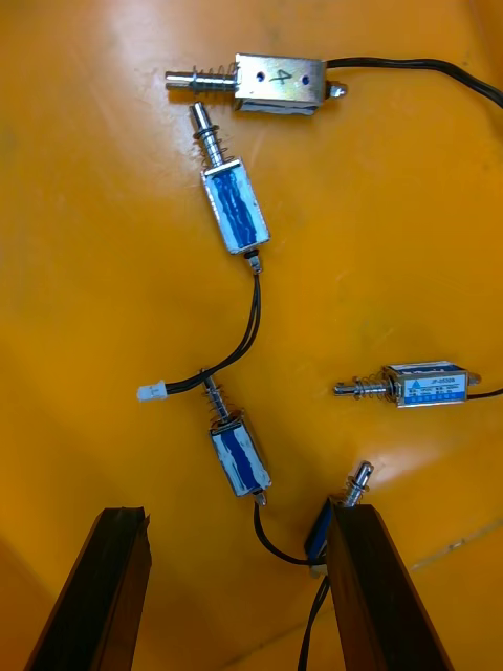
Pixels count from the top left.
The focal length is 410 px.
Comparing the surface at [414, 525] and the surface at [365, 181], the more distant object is the surface at [414, 525].
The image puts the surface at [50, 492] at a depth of seventeen centimetres.
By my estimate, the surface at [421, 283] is seventeen centimetres from the camera.
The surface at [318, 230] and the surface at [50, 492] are sixteen centimetres apart.
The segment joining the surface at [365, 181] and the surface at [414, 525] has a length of sixteen centimetres.
